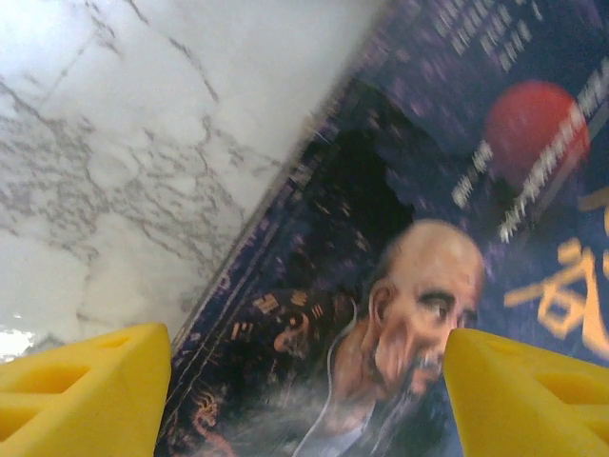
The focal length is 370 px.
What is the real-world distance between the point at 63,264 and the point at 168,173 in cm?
3.5

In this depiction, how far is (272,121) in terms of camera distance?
0.356ft

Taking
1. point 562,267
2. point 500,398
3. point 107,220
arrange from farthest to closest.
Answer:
point 562,267 → point 107,220 → point 500,398

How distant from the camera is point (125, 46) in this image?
0.094 metres

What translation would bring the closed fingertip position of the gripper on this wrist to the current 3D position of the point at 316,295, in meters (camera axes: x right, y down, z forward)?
(0.003, -0.010, 0.013)

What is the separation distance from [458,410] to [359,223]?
0.177 feet

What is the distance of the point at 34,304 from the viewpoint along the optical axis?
0.092 meters

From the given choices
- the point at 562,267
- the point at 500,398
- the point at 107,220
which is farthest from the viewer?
the point at 562,267

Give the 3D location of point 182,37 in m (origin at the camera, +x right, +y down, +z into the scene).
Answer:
(-0.032, -0.050, 0.098)

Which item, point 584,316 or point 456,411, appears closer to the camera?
point 456,411

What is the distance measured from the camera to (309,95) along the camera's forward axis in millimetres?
112

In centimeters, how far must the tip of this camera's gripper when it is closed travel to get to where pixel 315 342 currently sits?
1.5

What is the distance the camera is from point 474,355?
79 millimetres

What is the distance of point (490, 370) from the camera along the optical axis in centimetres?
7.2

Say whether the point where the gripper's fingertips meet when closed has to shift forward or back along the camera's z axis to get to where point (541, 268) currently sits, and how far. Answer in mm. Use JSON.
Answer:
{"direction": "forward", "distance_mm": 30}

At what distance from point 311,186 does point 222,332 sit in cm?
4.8

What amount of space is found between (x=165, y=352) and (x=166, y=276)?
0.020 m

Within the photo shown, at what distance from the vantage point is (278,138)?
11.0 cm

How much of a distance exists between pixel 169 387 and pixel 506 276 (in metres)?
0.109

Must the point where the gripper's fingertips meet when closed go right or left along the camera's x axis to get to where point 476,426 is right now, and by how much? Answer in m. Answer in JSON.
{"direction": "right", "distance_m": 0.036}

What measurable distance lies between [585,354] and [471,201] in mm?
74

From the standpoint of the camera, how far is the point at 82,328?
96 millimetres

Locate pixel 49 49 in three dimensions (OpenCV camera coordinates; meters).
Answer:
(-0.061, -0.042, 0.088)

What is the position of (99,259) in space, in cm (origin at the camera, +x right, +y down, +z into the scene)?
(-5.3, 0.8, 9.6)

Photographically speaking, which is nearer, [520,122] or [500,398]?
[500,398]

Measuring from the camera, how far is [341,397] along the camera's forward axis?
11.2 cm

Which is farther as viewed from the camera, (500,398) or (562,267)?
(562,267)
